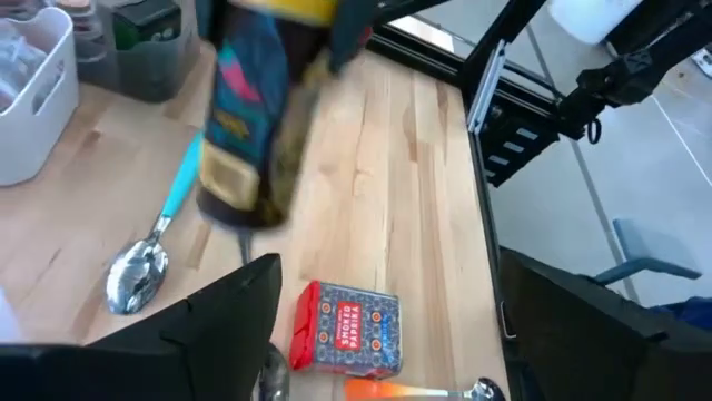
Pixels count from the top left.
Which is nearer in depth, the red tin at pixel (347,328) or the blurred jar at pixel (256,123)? Closer: the blurred jar
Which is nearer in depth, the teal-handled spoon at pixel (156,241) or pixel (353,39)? Closer: pixel (353,39)
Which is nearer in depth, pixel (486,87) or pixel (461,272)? Closer: pixel (461,272)
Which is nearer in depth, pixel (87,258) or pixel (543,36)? Closer: pixel (87,258)
